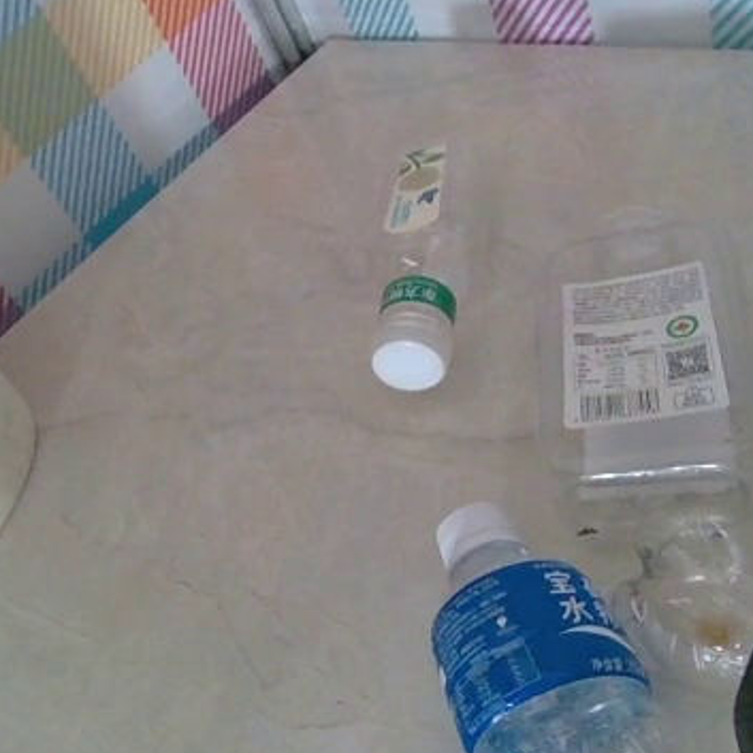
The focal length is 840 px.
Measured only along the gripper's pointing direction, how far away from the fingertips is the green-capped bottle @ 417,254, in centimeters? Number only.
36.0
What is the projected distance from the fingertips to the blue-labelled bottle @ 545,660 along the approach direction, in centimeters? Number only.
12.8
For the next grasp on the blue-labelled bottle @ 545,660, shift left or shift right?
right
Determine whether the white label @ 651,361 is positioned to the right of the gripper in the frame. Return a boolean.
true
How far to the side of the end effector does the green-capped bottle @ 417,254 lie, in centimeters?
right: 5.4
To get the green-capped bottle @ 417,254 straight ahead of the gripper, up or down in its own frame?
down
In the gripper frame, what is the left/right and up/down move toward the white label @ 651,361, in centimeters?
right: 13.5, down: 7.2
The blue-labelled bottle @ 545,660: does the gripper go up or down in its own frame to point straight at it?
down
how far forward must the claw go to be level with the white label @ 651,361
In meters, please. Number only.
0.237
